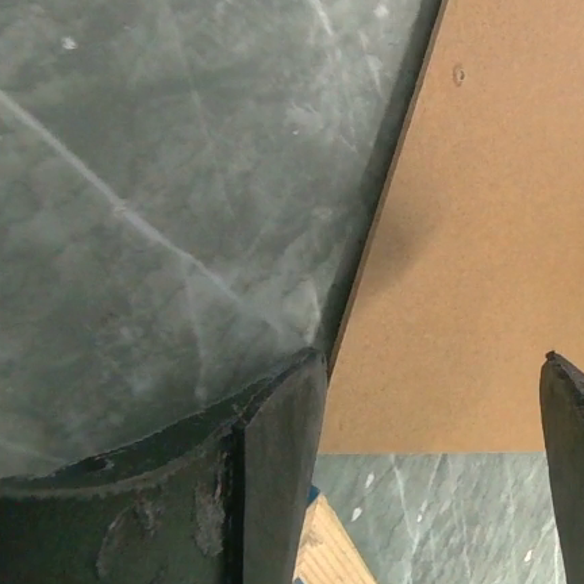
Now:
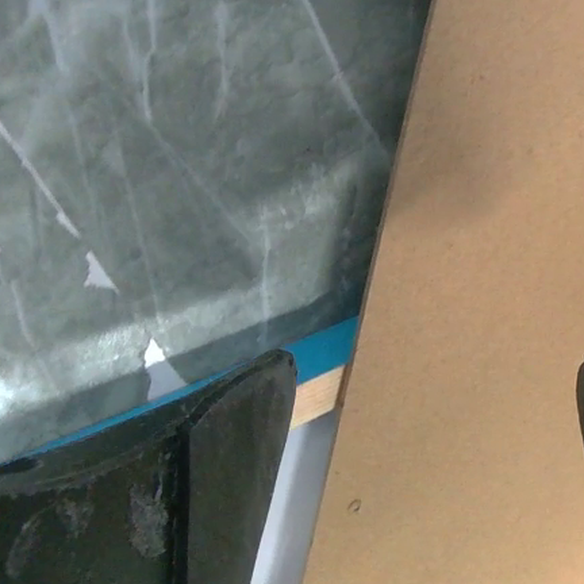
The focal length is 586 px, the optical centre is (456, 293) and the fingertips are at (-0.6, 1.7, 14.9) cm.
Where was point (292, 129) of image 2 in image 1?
[75, 297]
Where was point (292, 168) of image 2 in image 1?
[94, 348]
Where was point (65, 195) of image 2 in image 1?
out of view
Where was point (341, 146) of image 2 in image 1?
[156, 293]
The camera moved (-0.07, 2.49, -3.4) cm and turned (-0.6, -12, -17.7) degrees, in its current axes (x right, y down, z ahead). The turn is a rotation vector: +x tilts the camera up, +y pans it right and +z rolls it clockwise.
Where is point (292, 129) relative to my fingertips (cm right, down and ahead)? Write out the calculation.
In image 1: (75, 297)
Lens distortion: small
Corrected for the turn = (75, 297) rotated by (0.6, 12, 17.7) degrees = (244, 204)
Shift in y = 204 - 129 = 75 px
Pixels from centre = 204 - 293 = -89 px
Depth = (focal length * move down - pixels from centre * move ahead) / shift = (586 * 2.49 - (-89) * (-3.4)) / 75 = (1459.14 - 302.6) / 75 = 1156.54 / 75 = 15.4 cm
Right of the camera = (x - centre x) * depth / focal length = (292 - 456) * 15.4 / 586 = -4.3 cm
Down from the camera = (y - centre y) * depth / focal length = (129 - 293) * 15.4 / 586 = -4.3 cm
Offset = (right, down, depth) - fingertips = (-4.3, -4.3, 15.4) - (-0.6, 1.7, 14.9) = (-3.7, -6.0, 0.5) cm
Between the fingers? no
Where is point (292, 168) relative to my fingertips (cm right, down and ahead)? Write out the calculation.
In image 1: (94, 348)
Lens distortion: small
Corrected for the turn = (94, 348) rotated by (0.6, 12, 17.7) degrees = (246, 253)
Shift in y = 253 - 168 = 85 px
Pixels from centre = 253 - 293 = -40 px
Depth = (focal length * move down - pixels from centre * move ahead) / shift = (586 * 2.49 - (-40) * (-3.4)) / 85 = (1459.14 - 136) / 85 = 1323.14 / 85 = 15.6 cm
Right of the camera = (x - centre x) * depth / focal length = (292 - 456) * 15.6 / 586 = -4.4 cm
Down from the camera = (y - centre y) * depth / focal length = (168 - 293) * 15.6 / 586 = -3.3 cm
Offset = (right, down, depth) - fingertips = (-4.4, -3.3, 15.6) - (-0.6, 1.7, 14.9) = (-3.8, -5.0, 0.7) cm
Between the fingers? no
